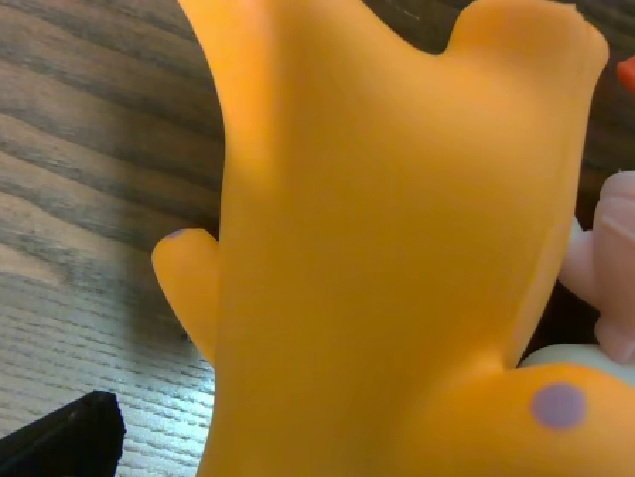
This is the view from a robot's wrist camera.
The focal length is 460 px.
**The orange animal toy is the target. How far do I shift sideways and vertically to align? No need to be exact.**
1cm to the right, 3cm up

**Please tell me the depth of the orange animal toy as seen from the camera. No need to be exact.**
7cm

